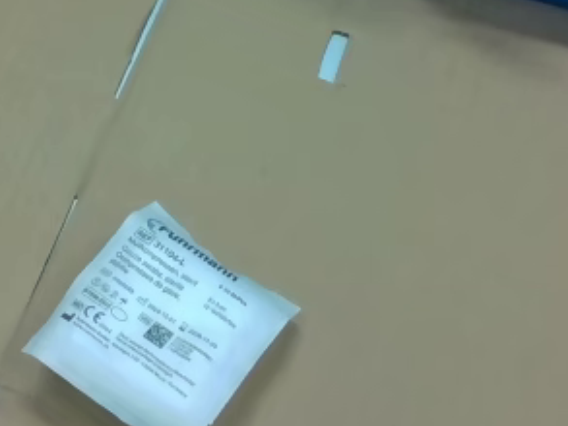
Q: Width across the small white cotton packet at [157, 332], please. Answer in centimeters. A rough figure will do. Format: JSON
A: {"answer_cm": 7}
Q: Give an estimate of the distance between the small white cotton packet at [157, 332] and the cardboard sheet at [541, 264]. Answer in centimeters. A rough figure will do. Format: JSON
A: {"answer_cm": 16}
